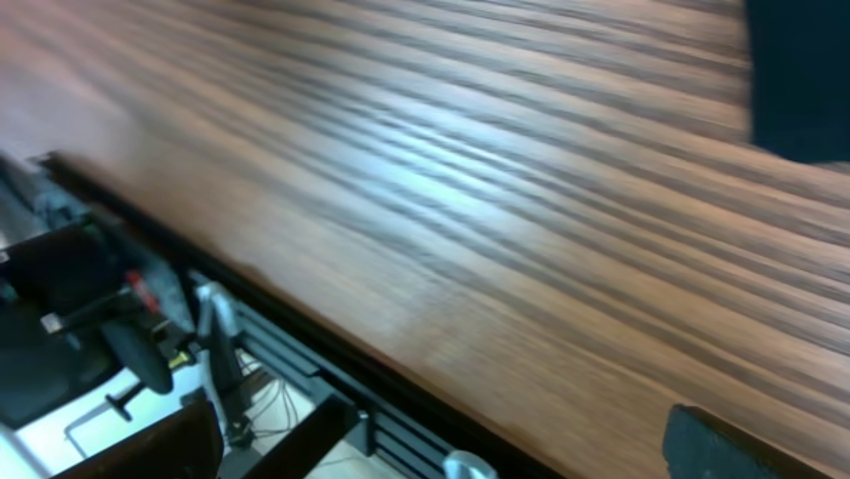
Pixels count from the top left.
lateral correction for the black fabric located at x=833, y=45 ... right
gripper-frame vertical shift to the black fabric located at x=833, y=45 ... up by 7.1 cm
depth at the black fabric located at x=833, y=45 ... 9.6 cm
